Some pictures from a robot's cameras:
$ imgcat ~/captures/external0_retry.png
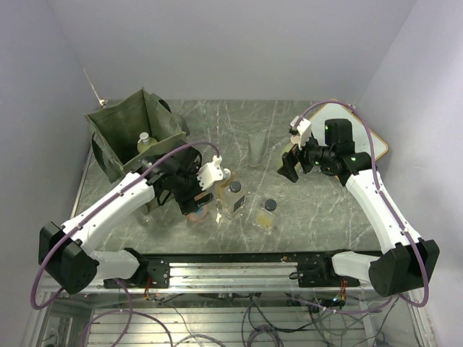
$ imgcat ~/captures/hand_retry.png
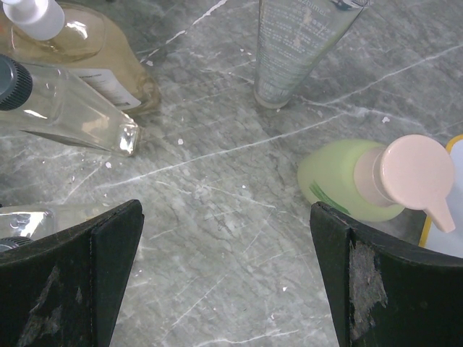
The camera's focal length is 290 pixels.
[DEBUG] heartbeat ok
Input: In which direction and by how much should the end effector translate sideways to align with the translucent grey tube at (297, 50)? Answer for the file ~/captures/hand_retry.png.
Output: Right: 53 mm.
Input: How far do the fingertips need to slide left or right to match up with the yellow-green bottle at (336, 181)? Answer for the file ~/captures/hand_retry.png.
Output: Right: 87 mm.
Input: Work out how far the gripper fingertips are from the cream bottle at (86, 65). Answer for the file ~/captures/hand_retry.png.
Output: About 176 mm.
